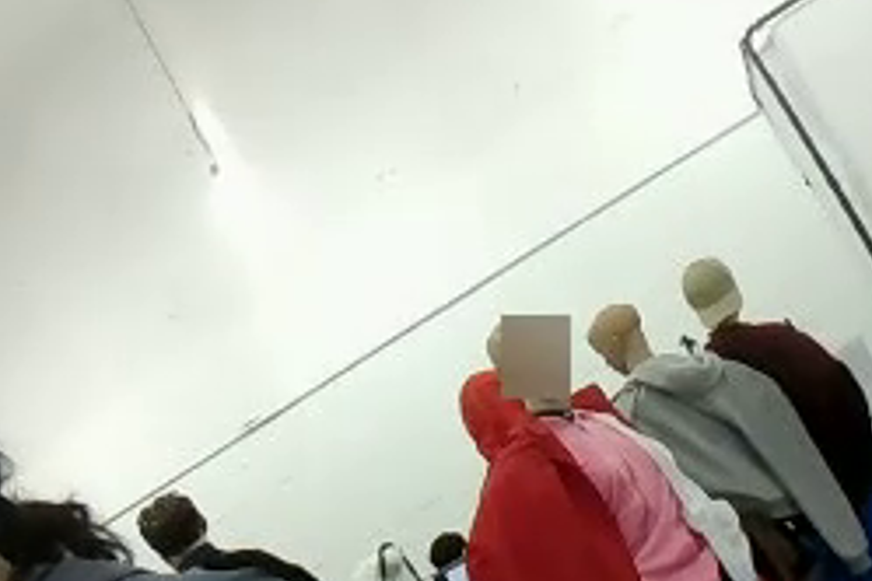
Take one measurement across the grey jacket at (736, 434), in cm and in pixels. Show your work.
Real size ≈ 81.0 cm
Endpoints: (649, 357), (867, 550)
Size in the image = √((867 − 649)² + (550 − 357)²) = 291 px
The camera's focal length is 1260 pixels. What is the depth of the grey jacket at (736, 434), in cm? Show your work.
Depth = focal length × real size / size in the image = 1260 × 81.0 / 291 = 350.7 cm
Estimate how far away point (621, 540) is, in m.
2.508
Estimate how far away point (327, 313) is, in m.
6.725
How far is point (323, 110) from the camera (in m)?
6.553
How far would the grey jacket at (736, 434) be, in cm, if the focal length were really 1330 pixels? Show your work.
Depth = focal length × real size / size in the image = 1330 × 81.0 / 291 = 370.2 cm
